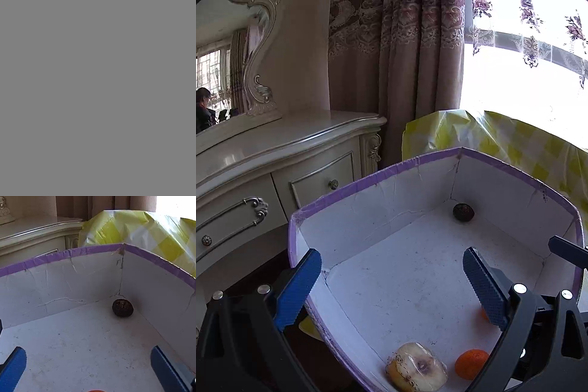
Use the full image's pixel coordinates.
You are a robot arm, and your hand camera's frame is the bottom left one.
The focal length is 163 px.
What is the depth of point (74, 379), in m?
0.210
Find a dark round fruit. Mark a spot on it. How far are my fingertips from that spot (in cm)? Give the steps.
Where the fingertips would meet: pixel (90, 349), depth: about 12.9 cm
Dark round fruit: pixel (122, 308), depth: about 29.5 cm
Ahead = object depth - fingertip depth = 29.5 - 12.9 = 16.6 cm
Right of the fingertips: about 6.1 cm
Down from the fingertips: about -3.0 cm
Total distance = sqrt(ahead^2 + right^2 + down^2) = sqrt(16.6^2 + 6.1^2 + (-3.0)^2) = 17.9 cm
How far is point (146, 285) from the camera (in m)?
0.273
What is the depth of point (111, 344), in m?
0.256
